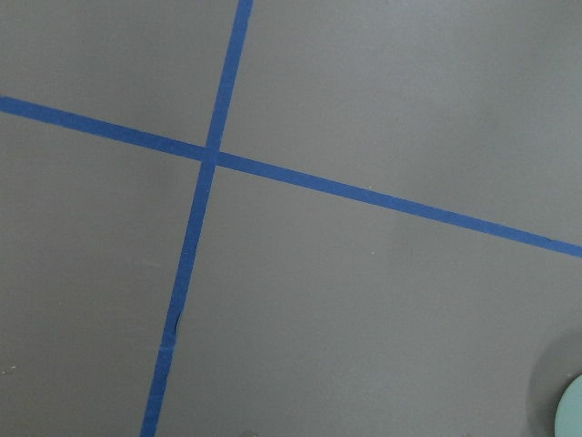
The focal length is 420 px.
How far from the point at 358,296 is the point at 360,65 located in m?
0.178

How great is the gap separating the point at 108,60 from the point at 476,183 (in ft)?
0.965

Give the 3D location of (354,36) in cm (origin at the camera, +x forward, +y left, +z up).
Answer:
(32.2, -4.8, 14.0)

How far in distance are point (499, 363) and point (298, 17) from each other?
0.327m

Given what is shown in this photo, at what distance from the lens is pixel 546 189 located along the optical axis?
37.1cm

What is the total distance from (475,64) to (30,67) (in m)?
0.330

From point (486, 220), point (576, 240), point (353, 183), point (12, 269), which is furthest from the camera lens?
point (576, 240)

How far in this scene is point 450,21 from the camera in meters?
0.343

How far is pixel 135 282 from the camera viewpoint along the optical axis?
285 millimetres

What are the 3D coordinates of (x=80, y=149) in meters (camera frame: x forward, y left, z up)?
(0.275, 0.137, 0.046)

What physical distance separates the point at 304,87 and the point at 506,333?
0.268 meters

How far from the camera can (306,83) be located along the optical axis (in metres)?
0.313

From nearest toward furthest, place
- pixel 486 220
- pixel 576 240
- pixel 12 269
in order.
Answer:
pixel 12 269, pixel 486 220, pixel 576 240

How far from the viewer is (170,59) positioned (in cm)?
28.8

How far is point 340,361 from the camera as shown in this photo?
325 mm

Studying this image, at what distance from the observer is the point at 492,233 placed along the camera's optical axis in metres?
0.358

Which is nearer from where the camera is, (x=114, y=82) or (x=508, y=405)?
(x=114, y=82)

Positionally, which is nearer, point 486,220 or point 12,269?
point 12,269

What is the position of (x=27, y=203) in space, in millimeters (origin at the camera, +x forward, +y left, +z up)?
(268, 167, 11)

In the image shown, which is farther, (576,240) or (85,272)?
(576,240)

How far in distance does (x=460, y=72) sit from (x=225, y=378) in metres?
0.302

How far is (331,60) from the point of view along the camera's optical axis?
0.318m

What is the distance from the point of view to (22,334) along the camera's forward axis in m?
0.268
